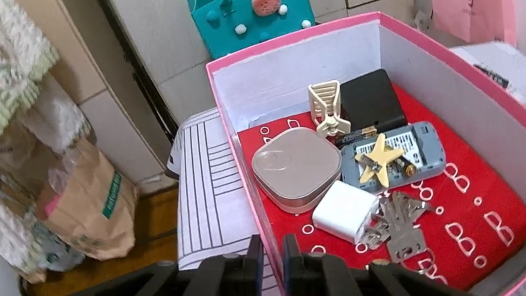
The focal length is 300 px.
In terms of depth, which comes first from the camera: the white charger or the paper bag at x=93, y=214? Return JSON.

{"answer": "white charger"}

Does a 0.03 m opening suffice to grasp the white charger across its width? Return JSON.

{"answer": false}

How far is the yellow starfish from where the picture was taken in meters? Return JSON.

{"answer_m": 0.250}

